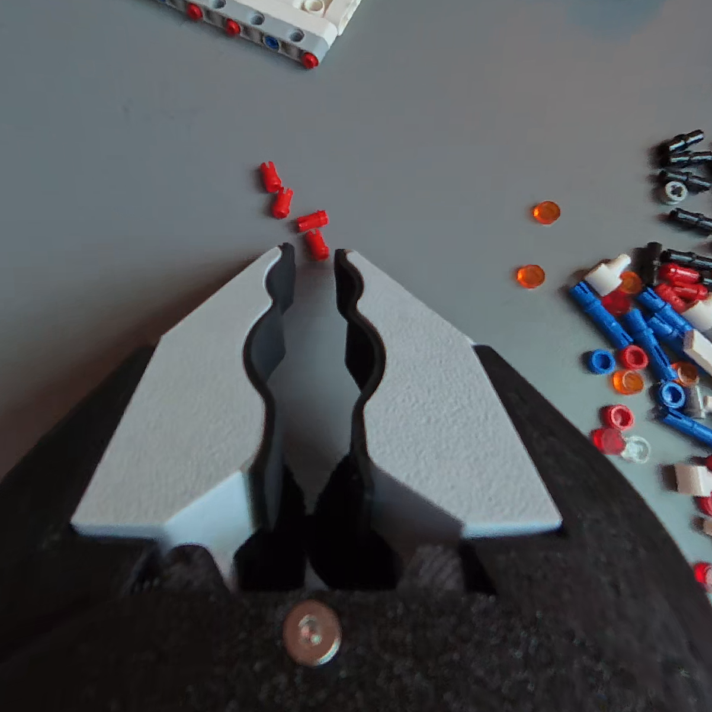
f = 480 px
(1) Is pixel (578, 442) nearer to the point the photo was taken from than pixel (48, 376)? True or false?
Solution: True.
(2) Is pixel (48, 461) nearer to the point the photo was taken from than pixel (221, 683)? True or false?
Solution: False.
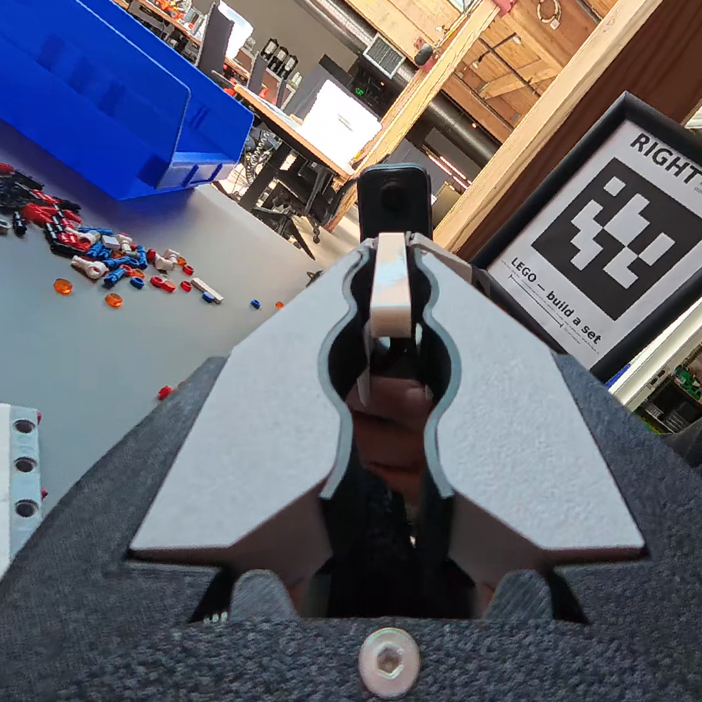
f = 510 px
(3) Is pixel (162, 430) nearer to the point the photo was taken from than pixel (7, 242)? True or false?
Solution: True.
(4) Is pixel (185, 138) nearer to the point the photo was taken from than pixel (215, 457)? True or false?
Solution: False.
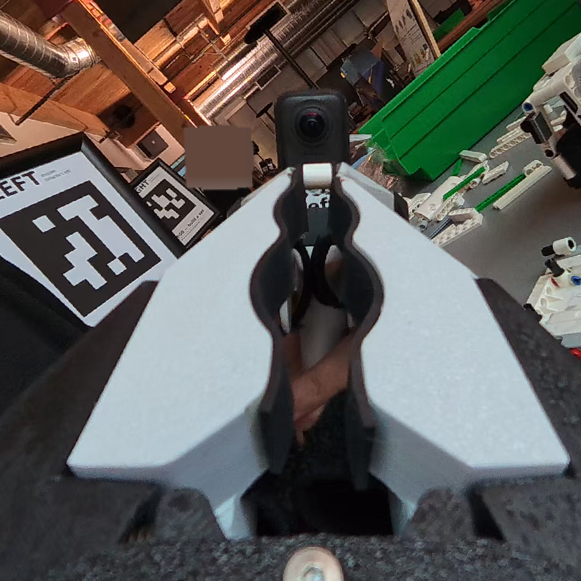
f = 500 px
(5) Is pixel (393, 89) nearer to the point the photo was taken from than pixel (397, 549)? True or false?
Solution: False.
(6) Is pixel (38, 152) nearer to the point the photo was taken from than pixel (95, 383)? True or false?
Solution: False.
